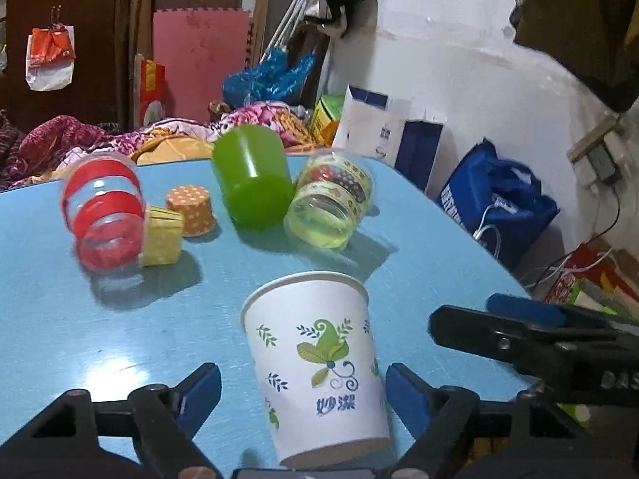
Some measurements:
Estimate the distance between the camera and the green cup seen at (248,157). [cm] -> 29.5 cm
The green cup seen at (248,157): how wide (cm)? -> 6.1 cm
